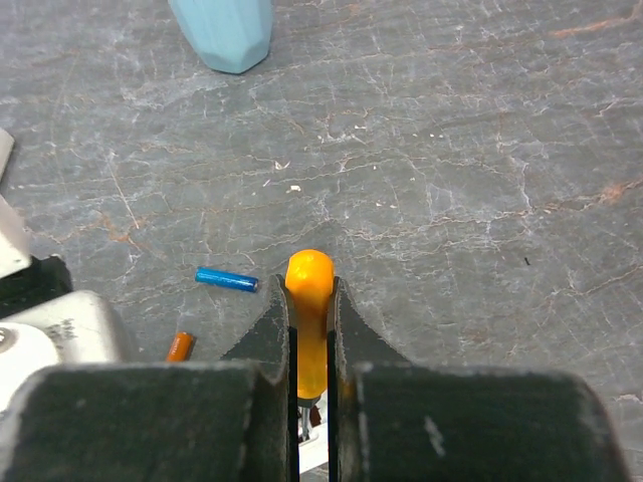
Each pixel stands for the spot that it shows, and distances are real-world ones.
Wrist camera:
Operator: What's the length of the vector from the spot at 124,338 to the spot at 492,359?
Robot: The distance is about 21.4 cm.
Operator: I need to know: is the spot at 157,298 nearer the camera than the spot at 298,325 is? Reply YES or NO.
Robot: NO
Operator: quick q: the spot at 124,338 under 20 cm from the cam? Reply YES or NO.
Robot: YES
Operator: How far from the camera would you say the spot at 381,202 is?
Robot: Around 29.0 cm.
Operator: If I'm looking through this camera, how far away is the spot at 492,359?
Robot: It's 23.8 cm away.
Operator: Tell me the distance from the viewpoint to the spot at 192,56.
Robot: It's 37.1 cm away.
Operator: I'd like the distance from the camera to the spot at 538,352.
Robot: Somewhere near 23.8 cm.
